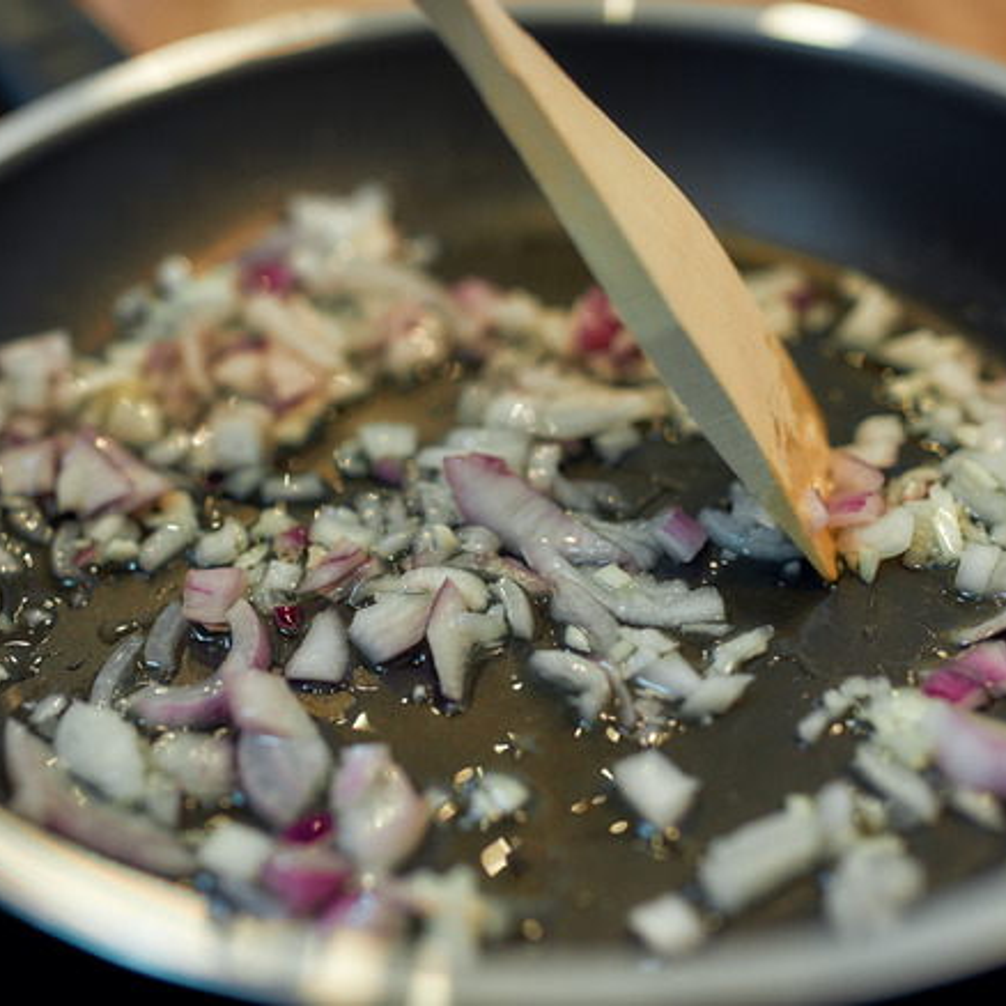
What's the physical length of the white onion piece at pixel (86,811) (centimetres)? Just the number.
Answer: 3.4
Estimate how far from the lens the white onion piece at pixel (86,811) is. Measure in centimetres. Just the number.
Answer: 28.0
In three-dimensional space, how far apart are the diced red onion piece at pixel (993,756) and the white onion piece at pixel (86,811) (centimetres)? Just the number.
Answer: 14.4
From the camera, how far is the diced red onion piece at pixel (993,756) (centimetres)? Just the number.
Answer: 27.6
